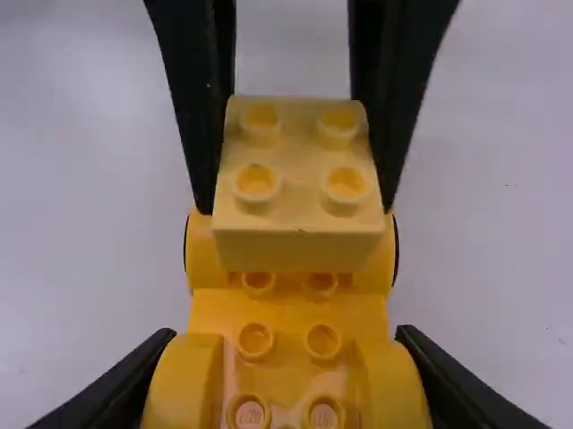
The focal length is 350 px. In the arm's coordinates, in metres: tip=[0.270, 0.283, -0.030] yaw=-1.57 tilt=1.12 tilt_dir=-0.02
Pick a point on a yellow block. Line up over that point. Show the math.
Yellow block: at (299, 201)
Spot straight below the gripper: (290, 347)
Offset right in the picture ≈ 0.001 m
Offset up in the picture ≈ 0.013 m
Picture right, in the arm's axes = (cos(yaw), sin(yaw)) = (cos(-1.57), sin(-1.57)) = (0.001, -1.000)
Picture up, in the arm's axes = (-sin(yaw), cos(yaw)) = (1.000, 0.001)
Move = offset right * picture right + offset up * picture up = 0.001 * (0.001, -1.000) + 0.013 * (1.000, 0.001) = (0.013, -0.001) m
Target = tip + move = (0.270, 0.283) + (0.013, -0.001) = (0.283, 0.282) m
Length of the move = sqrt(0.013^2 + (-0.001)^2) = 0.013 m
Lined up already (within 0.02 m)? 0.013 < 0.02, so yes
